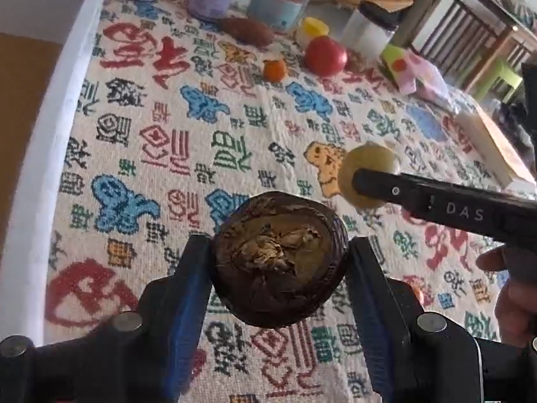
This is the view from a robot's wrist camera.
between the red apple and the dark brown wrinkled fruit seen at (279,251), the smaller one irl is the dark brown wrinkled fruit.
For the dark brown wrinkled fruit seen at (279,251) versus the red apple in the camera frame, the vertical direction is down.
Pushing the dark brown wrinkled fruit seen at (279,251) to the red apple moves it, in depth from the camera, farther
the dark brown wrinkled fruit seen at (279,251) is the destination; in depth from the camera, the small orange seen at (275,69) goes closer
For the dark brown wrinkled fruit seen at (279,251) versus the small orange seen at (275,69) in the camera frame, the vertical direction is down.
